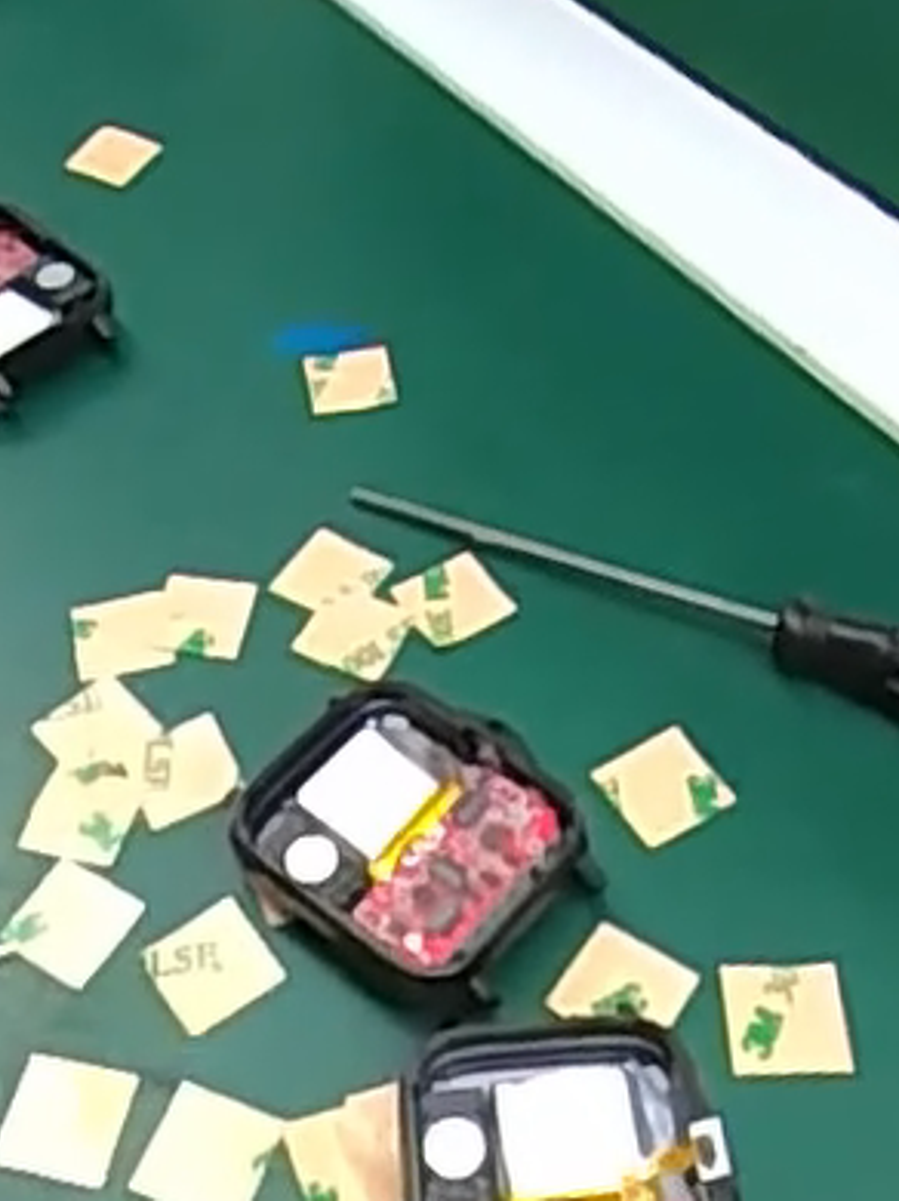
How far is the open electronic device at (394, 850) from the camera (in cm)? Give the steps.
Endpoints: (246, 784), (490, 1009)
True span ≈ 4.7 cm
Span in pixels = √((490 − 246)² + (1009 − 784)²) = 332 px
Focal length ≈ 1870 px
Distance = focal length × true span / span in pixels = 1870 × 4.7 / 332 = 26.5 cm
